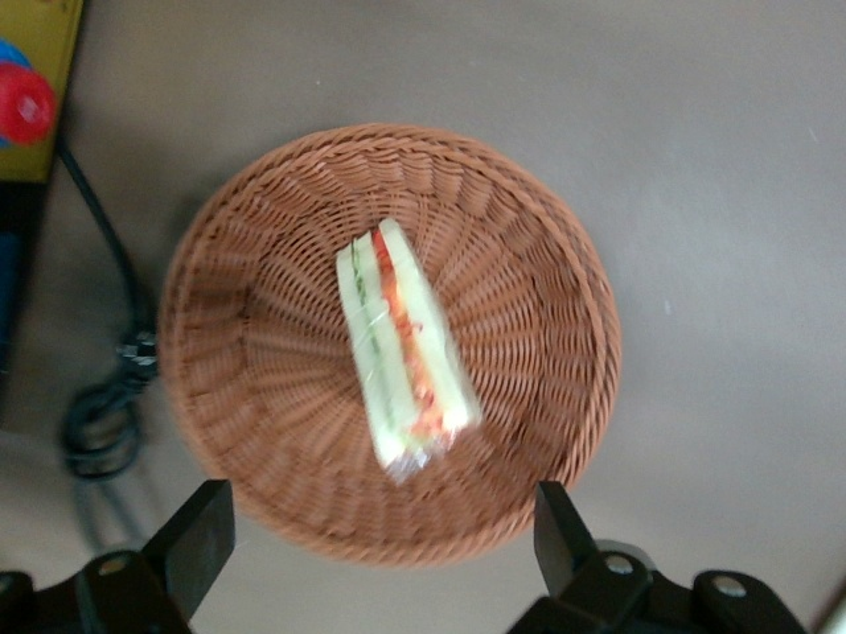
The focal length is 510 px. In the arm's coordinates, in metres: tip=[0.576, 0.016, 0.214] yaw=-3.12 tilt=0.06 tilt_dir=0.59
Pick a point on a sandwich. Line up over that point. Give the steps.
Sandwich: pixel (403, 349)
Going straight down, the gripper lands at: (412, 387)
Error right in the picture ≈ -0.006 m
Error up in the picture ≈ 0.015 m
Picture right, in the arm's axes = (cos(yaw), sin(yaw)) = (cos(-3.12), sin(-3.12)) = (-1.000, -0.022)
Picture up, in the arm's axes = (-sin(yaw), cos(yaw)) = (0.022, -1.000)
Move = error right · picture right + error up · picture up = -0.006 · (-1.000, -0.022) + 0.015 · (0.022, -1.000) = (0.006, -0.015) m
Goal = tip + move = (0.576, 0.016) + (0.006, -0.015) = (0.582, 0.001) m
Length of the move = √(0.006² + (-0.015)²) = 0.016 m
Lined up to begin with (within 0.02 m)? 0.016 < 0.02, so yes
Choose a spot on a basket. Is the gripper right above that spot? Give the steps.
Basket: pixel (266, 238)
Going straight down, the gripper lands at: (412, 387)
Error right in the picture ≈ -0.103 m
Error up in the picture ≈ 0.072 m
Picture right, in the arm's axes = (cos(yaw), sin(yaw)) = (cos(-3.12), sin(-3.12)) = (-1.000, -0.022)
Picture up, in the arm's axes = (-sin(yaw), cos(yaw)) = (0.022, -1.000)
Move = error right · picture right + error up · picture up = -0.103 · (-1.000, -0.022) + 0.072 · (0.022, -1.000) = (0.105, -0.070) m
Goal = tip + move = (0.576, 0.016) + (0.105, -0.070) = (0.681, -0.054) m
Length of the move = √(0.105² + (-0.070)²) = 0.126 m
Lined up (within 0.02 m)? 0.126 ≥ 0.02, so no
